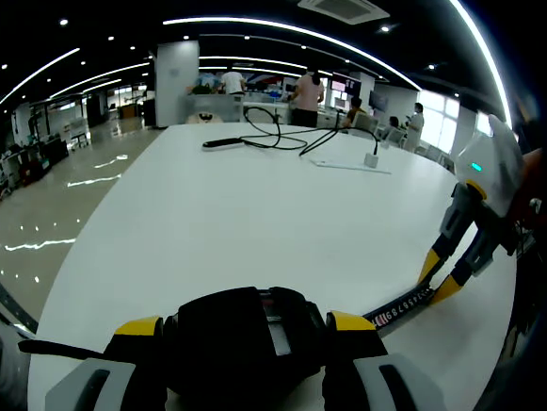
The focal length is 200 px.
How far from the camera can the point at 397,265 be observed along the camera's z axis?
21.5cm

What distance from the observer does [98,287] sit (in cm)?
12.4

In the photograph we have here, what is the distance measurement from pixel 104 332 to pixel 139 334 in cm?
9.6

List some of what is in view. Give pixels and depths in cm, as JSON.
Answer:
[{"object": "black tape measure case", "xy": [237, 359], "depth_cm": 5.6}]

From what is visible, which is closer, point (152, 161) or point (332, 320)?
point (332, 320)

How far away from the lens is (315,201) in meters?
0.319

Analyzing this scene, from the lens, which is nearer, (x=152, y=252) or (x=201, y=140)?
(x=152, y=252)

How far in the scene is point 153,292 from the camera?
0.464 ft

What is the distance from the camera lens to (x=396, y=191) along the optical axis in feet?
1.400

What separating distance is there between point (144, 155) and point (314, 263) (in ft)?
1.568

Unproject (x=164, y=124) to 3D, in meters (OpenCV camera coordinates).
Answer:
(-2.553, -1.998, 3.973)

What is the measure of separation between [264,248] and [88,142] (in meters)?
5.047

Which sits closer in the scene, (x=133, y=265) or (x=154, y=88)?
(x=133, y=265)

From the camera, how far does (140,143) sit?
110.93 inches

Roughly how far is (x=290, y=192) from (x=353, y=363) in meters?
0.290

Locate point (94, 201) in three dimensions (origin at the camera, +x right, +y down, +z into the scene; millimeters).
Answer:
(-1724, -78, 1350)

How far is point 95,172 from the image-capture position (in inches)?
72.70

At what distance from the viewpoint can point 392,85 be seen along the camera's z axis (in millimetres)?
4525
